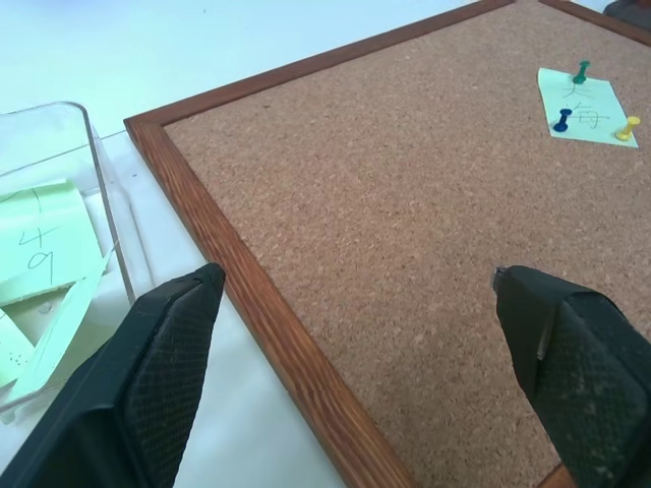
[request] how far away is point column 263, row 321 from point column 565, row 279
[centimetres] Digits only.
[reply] 13.8
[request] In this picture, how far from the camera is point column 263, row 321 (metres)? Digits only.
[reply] 0.169
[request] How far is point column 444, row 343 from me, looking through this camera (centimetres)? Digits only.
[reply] 16.4
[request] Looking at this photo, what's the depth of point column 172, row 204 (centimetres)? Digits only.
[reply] 21.5
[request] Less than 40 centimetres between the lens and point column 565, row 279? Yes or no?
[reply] yes
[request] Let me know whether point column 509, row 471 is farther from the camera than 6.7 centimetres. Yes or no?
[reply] yes
